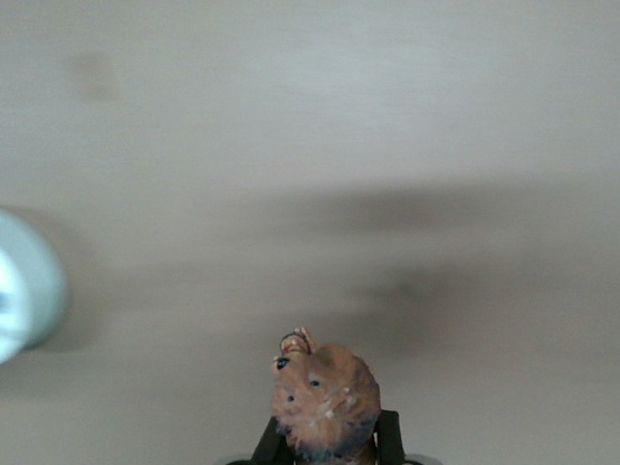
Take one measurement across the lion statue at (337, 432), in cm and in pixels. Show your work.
True span ~ 2.9 cm
Edges: (279, 432), (373, 432)
Span in pixels = 373 - 279 = 94 px
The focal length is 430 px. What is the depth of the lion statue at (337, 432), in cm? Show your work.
Distance = focal length * true span / span in pixels = 430 * 2.9 / 94 = 13.3 cm
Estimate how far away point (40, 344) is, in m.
0.34
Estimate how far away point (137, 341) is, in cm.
34.0
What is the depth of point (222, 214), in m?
0.30
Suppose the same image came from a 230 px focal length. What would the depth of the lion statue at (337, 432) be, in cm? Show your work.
Distance = focal length * true span / span in pixels = 230 * 2.9 / 94 = 7.1 cm
